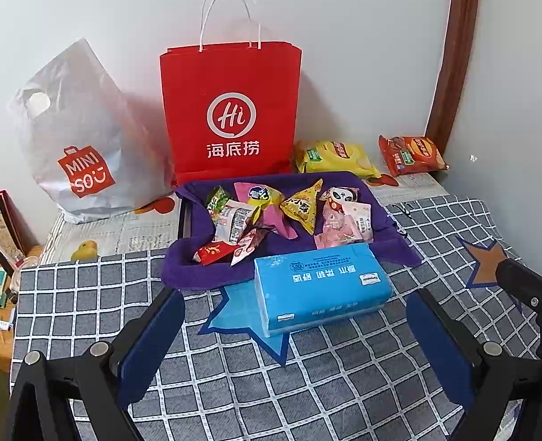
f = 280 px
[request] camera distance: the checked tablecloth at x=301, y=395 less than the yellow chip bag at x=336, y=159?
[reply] Yes
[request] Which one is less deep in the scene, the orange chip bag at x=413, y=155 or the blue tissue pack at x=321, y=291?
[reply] Should be the blue tissue pack.
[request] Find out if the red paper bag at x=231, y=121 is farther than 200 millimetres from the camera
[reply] Yes
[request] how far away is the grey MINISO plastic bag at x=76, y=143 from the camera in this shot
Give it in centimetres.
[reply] The depth is 34.8 centimetres.
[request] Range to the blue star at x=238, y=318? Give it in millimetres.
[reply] 334 millimetres from the camera.
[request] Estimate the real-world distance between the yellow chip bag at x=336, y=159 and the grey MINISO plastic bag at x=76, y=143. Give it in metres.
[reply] They're about 0.504 metres apart.
